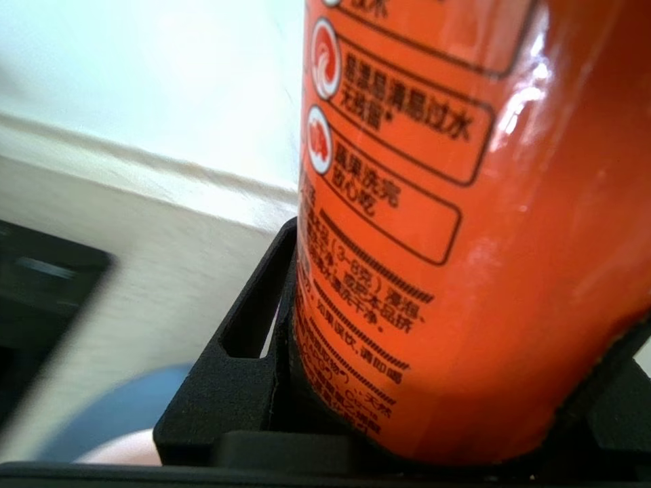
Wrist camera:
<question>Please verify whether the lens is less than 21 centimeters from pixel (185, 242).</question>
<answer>No.</answer>
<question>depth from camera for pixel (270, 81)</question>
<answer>About 25.3 centimeters.</answer>
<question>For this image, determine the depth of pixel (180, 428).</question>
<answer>About 6.9 centimeters.</answer>
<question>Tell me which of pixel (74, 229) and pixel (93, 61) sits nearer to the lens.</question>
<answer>Pixel (93, 61).</answer>
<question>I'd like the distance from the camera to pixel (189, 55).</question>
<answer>About 25.7 centimeters.</answer>
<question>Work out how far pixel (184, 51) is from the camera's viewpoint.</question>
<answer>About 25.6 centimeters.</answer>
